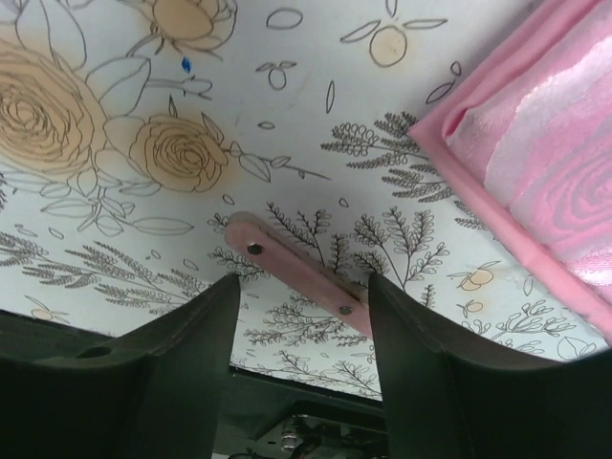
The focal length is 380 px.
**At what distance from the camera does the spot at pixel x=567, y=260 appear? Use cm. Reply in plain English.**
The depth of the spot at pixel x=567, y=260 is 12.5cm.

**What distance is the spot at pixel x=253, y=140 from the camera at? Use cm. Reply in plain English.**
The estimated depth of the spot at pixel x=253, y=140 from the camera is 10.8cm.

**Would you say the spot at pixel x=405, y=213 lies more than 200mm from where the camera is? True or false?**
False

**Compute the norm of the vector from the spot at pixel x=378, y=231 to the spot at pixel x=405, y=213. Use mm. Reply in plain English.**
The distance separating the spot at pixel x=378, y=231 and the spot at pixel x=405, y=213 is roughly 12mm.

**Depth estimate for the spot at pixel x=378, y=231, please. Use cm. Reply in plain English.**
Seen from the camera, the spot at pixel x=378, y=231 lies at a depth of 13.2cm.

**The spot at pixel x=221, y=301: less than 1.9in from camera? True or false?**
False

